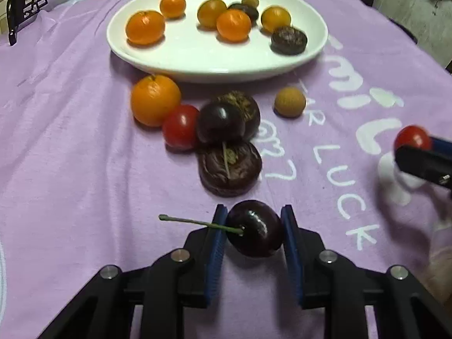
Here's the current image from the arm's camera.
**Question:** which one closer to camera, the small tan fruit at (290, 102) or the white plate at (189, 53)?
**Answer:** small tan fruit

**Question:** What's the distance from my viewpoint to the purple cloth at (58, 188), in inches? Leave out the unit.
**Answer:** 5.2

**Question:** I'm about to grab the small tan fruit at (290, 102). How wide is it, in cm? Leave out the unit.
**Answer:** 2.6

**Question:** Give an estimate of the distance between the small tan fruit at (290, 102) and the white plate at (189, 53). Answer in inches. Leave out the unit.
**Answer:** 4.7

